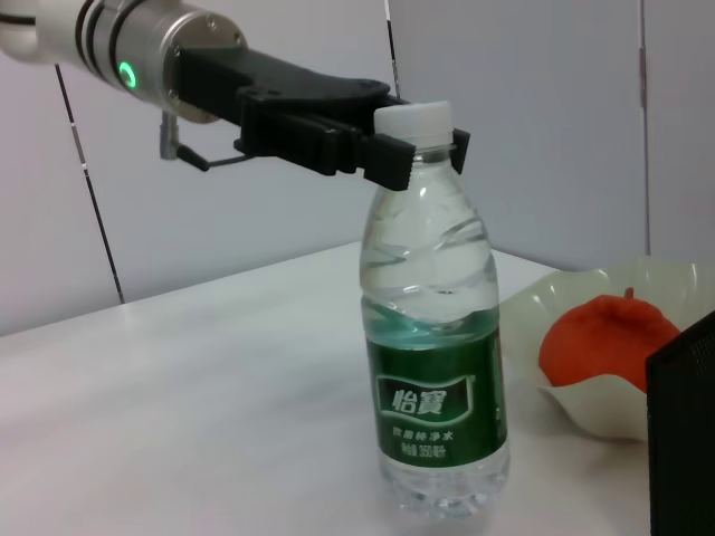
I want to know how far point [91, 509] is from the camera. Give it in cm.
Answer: The camera is 42.0 cm from point [91, 509].
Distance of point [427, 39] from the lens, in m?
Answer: Roughly 0.813 m from the viewpoint.
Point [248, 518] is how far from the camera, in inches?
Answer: 15.3 in, roughly.
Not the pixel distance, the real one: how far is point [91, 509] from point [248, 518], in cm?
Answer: Approximately 10.7 cm.
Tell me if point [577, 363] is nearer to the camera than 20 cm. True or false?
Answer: False
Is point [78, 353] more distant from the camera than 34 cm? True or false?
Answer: True
